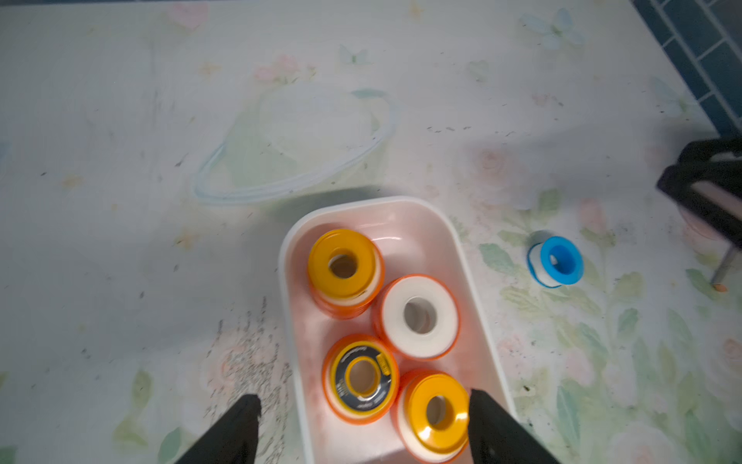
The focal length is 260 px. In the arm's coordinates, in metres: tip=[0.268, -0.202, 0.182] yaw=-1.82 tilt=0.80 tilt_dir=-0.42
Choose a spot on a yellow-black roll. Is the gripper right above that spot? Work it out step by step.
Yellow-black roll: at (361, 375)
Where the gripper would land: (337, 361)
Error right in the image ≈ 0.023 m
Error up in the image ≈ -0.012 m
Image right, in the arm's axes = (cos(yaw), sin(yaw)) = (cos(-1.82), sin(-1.82)) = (-0.247, -0.969)
Image up, in the arm's axes = (-sin(yaw), cos(yaw)) = (0.969, -0.247)
Move = error right × image right + error up × image up = 0.023 × (-0.247, -0.969) + (-0.012) × (0.969, -0.247) = (-0.017, -0.019) m
Target = tip + move = (0.268, -0.202) + (-0.017, -0.019) = (0.251, -0.221) m
Length of the move = √((-0.017)² + (-0.019)²) = 0.025 m
Lined up (within 0.02 m)? 0.025 ≥ 0.02, so no
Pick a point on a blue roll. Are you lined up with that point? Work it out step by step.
Blue roll: at (560, 261)
Where the gripper would land: (337, 361)
Error right in the image ≈ 0.268 m
Error up in the image ≈ 0.097 m
Image right, in the arm's axes = (cos(yaw), sin(yaw)) = (cos(-1.82), sin(-1.82)) = (-0.247, -0.969)
Image up, in the arm's axes = (-sin(yaw), cos(yaw)) = (0.969, -0.247)
Move = error right × image right + error up × image up = 0.268 × (-0.247, -0.969) + 0.097 × (0.969, -0.247) = (0.028, -0.284) m
Target = tip + move = (0.268, -0.202) + (0.028, -0.284) = (0.296, -0.486) m
Length of the move = √(0.028² + (-0.284)²) = 0.285 m
Lined up (within 0.02 m)? 0.285 ≥ 0.02, so no
